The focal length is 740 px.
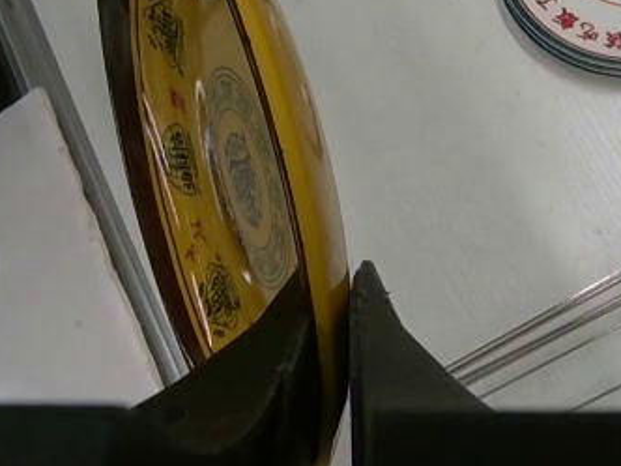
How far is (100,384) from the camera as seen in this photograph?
1.854 feet

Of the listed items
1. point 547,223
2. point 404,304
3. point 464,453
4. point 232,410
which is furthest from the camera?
point 404,304

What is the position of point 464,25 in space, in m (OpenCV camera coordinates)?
(0.104, -0.139, 0.479)

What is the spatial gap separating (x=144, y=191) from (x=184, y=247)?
2.3 cm

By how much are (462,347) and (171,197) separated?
283 millimetres

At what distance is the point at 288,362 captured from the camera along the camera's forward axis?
0.309 ft

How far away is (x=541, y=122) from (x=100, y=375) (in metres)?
0.368

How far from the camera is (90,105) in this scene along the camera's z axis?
598 mm

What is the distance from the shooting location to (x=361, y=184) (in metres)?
0.500

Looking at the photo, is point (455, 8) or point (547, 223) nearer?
point (547, 223)

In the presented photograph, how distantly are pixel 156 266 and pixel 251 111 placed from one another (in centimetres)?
8.3

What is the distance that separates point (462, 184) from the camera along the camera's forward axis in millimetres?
471

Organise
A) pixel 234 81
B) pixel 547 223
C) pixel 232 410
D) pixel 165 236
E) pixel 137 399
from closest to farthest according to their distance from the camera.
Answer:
pixel 232 410
pixel 234 81
pixel 165 236
pixel 547 223
pixel 137 399

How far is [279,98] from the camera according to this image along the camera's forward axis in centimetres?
11.1

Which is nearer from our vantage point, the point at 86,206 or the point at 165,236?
the point at 165,236

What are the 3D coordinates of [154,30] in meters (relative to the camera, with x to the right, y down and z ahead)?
(-0.044, -0.057, 0.209)

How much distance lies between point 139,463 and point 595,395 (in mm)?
432

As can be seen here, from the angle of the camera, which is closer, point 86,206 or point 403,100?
point 403,100

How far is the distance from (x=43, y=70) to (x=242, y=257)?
1.574 ft

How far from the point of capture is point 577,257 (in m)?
0.440

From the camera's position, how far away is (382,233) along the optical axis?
49.1 cm

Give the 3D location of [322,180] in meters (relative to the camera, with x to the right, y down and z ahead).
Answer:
(0.002, -0.009, 0.118)

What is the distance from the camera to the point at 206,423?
7.2 cm
